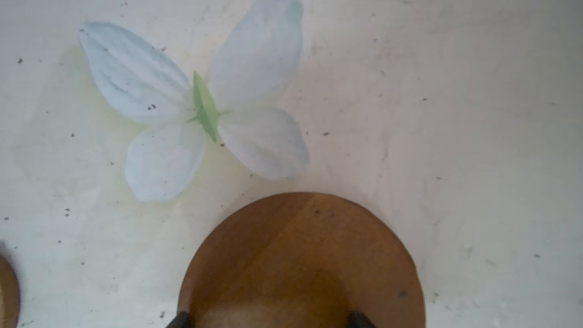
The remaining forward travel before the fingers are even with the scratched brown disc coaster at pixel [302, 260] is 13 mm.
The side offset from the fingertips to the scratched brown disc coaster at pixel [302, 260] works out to 16 mm right.
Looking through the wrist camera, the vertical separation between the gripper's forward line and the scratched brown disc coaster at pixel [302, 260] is 21 mm up.
